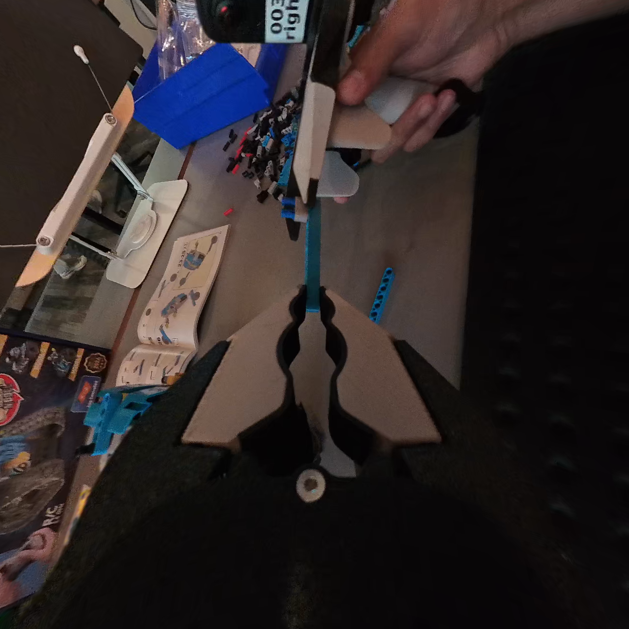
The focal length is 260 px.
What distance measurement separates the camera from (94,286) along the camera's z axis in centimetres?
229.3

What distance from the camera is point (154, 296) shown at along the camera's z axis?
412 mm

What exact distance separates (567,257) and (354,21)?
0.218m

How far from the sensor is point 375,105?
0.642 feet

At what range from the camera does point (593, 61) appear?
0.189m

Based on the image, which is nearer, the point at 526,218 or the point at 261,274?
the point at 526,218

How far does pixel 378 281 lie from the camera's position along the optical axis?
0.801 feet

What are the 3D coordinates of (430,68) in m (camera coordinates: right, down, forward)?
(0.082, -0.174, 0.186)

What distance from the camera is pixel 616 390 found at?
13.5 cm

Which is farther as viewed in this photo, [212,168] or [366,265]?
[212,168]

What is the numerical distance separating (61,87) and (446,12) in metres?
0.466

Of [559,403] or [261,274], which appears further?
[261,274]

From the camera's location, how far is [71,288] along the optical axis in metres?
2.564

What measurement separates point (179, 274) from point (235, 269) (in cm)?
11.7

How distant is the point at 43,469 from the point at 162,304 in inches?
10.53

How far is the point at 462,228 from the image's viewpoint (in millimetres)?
221

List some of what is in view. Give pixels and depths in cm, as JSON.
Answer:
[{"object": "long blue beam", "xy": [313, 252], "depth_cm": 15.4}, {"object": "white stand", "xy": [142, 224], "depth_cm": 51.3}, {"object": "blue bin", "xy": [200, 98], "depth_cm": 43.8}, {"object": "open booklet", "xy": [183, 289], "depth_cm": 38.2}]

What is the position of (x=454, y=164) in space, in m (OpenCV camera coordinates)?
(0.128, -0.137, 0.242)
